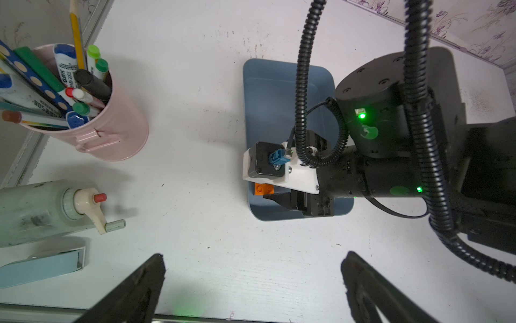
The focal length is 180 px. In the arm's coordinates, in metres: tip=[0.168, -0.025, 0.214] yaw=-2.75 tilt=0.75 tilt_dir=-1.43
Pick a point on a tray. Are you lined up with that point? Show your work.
Tray: at (268, 92)
Spot straight below the gripper: (226, 226)
Offset right in the image ≈ 0.075 m
Offset up in the image ≈ 0.239 m
Image right, in the arm's axes = (cos(yaw), sin(yaw)) = (cos(-2.75), sin(-2.75)) = (-0.924, -0.382)
Image up, in the arm's axes = (-sin(yaw), cos(yaw)) = (0.382, -0.924)
Move = offset right × image right + offset up × image up = 0.075 × (-0.924, -0.382) + 0.239 × (0.382, -0.924) = (0.022, -0.249) m
Target = tip + move = (0.168, -0.025) + (0.022, -0.249) = (0.190, -0.274) m
Distance to move = √(0.022² + (-0.249)²) = 0.250 m
Lined up (within 0.02 m)? 0.250 ≥ 0.02, so no
